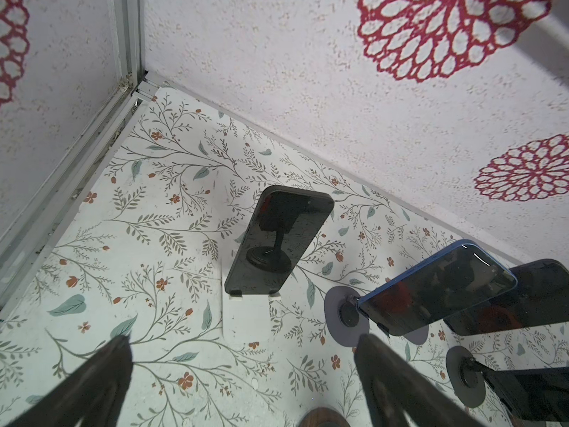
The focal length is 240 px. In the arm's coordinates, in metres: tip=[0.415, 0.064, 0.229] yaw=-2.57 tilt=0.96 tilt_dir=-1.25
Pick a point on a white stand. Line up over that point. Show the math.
White stand: pixel (247, 309)
Spot straight below the gripper: (189, 339)
Offset right in the picture: about 0.069 m
Offset up in the picture: about 0.033 m
Picture right, in the arm's axes = (cos(yaw), sin(yaw)) = (cos(-2.57), sin(-2.57)) = (-0.841, -0.541)
Picture up, in the arm's axes = (-sin(yaw), cos(yaw)) = (0.541, -0.841)
Move = offset right * picture right + offset up * picture up = 0.069 * (-0.841, -0.541) + 0.033 * (0.541, -0.841) = (-0.040, -0.065) m
New position = tip + move = (0.415, 0.064) + (-0.040, -0.065) = (0.375, -0.001) m
Distance to move = sqrt((-0.040)^2 + (-0.065)^2) = 0.076 m
Already lined up (within 0.02 m)? 0.076 >= 0.02, so no
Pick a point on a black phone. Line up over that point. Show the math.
Black phone: pixel (529, 312)
Spot straight below the gripper: (189, 339)
Offset right in the picture: about 0.397 m
Offset up in the picture: about 0.027 m
Picture right, in the arm's axes = (cos(yaw), sin(yaw)) = (cos(-2.57), sin(-2.57)) = (-0.841, -0.541)
Picture up, in the arm's axes = (-sin(yaw), cos(yaw)) = (0.541, -0.841)
Move = offset right * picture right + offset up * picture up = 0.397 * (-0.841, -0.541) + 0.027 * (0.541, -0.841) = (-0.319, -0.237) m
New position = tip + move = (0.415, 0.064) + (-0.319, -0.237) = (0.096, -0.173) m
Distance to move = sqrt((-0.319)^2 + (-0.237)^2) = 0.397 m
Already lined up (within 0.02 m)? 0.397 >= 0.02, so no
